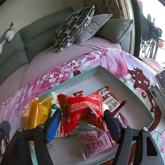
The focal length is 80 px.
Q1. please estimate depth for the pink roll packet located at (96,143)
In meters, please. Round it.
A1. Maybe 0.10 meters.

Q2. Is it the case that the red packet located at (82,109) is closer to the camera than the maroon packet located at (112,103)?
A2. Yes

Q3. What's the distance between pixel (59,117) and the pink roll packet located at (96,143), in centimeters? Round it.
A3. About 7 centimeters apart.

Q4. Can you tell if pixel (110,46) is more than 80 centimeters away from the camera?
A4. No

